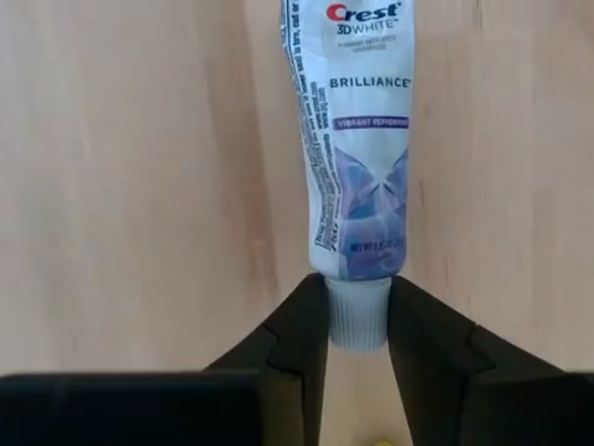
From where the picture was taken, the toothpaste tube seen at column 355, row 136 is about 3.3 inches away.
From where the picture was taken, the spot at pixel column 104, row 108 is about 4.7 inches away.
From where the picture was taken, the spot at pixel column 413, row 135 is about 5.1 inches away.
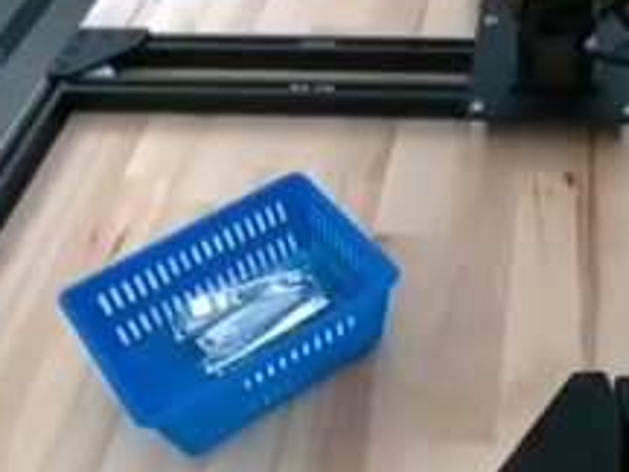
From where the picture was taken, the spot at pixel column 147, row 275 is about 22.4 inches away.
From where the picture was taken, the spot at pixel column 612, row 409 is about 3.5 inches away.
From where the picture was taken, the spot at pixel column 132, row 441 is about 21.3 inches away.
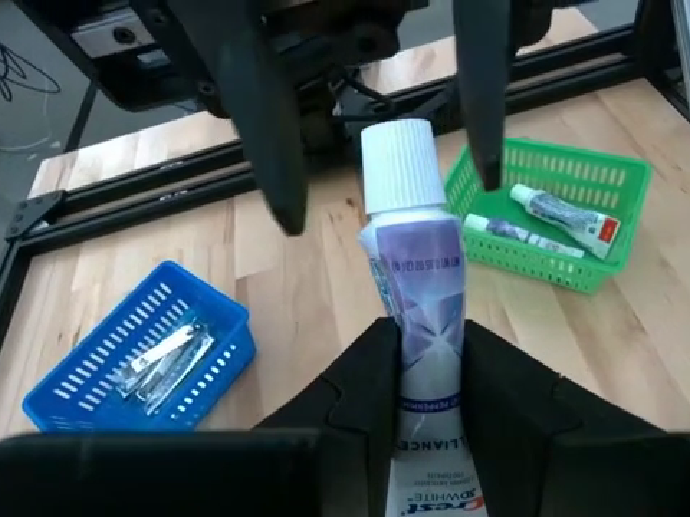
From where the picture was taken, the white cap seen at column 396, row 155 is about 3.6 inches away.
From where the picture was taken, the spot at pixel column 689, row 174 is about 15.6 inches away.
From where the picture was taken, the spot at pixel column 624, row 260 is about 12.0 inches away.
